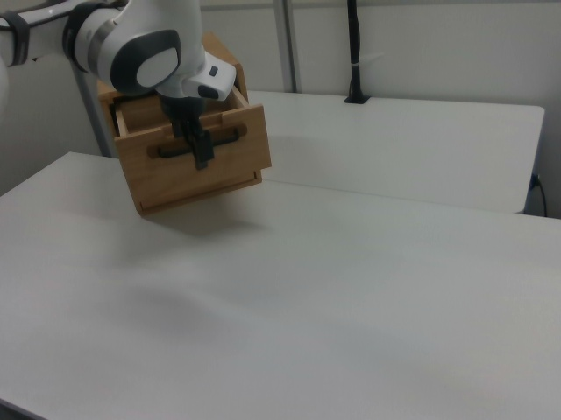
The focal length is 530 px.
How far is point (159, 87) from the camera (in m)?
0.820
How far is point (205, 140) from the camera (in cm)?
88.5
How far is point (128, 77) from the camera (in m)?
0.698
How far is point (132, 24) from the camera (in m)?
0.687
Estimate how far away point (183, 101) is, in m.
0.842
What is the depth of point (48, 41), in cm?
71.1
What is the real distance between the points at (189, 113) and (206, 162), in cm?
11.0
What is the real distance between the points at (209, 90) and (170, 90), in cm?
6.0
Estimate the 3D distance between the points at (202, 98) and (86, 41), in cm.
21.7
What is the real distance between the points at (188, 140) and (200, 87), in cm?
12.6
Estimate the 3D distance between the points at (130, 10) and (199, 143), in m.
0.250
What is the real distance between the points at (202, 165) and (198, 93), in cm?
16.4
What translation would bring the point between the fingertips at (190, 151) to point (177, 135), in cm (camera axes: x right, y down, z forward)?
-2.7, -3.3, 1.4
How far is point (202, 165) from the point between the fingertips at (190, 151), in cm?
5.9
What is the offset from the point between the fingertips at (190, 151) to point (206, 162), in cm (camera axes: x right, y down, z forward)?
3.5, 2.3, -4.3
